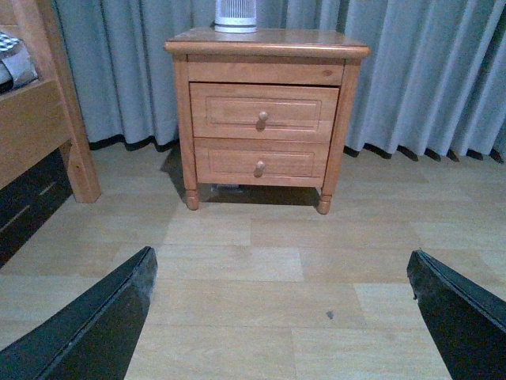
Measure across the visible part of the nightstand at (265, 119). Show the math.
Physical size: about 43.5 cm
Edges: (179, 117), (347, 122)
Size in the image = sqrt((347 - 179)^2 + (122 - 117)^2) = 168 px
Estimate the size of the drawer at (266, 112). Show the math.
Physical size: about 36.4 cm
Edges: (192, 109), (333, 115)
Size in the image = sqrt((333 - 192)^2 + (115 - 109)^2) = 141 px
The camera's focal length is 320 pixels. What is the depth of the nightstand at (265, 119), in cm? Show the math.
Depth = focal length * physical size / size in the image = 320 * 43.5 / 168 = 82.9 cm
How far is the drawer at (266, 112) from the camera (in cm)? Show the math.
Depth = focal length * physical size / size in the image = 320 * 36.4 / 141 = 82.6 cm
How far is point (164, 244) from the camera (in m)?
0.857
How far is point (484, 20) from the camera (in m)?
0.995
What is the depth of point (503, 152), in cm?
129.0
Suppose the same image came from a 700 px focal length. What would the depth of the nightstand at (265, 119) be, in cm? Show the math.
Depth = focal length * physical size / size in the image = 700 * 43.5 / 168 = 181.2 cm
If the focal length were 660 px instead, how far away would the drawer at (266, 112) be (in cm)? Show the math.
Depth = focal length * physical size / size in the image = 660 * 36.4 / 141 = 170.4 cm
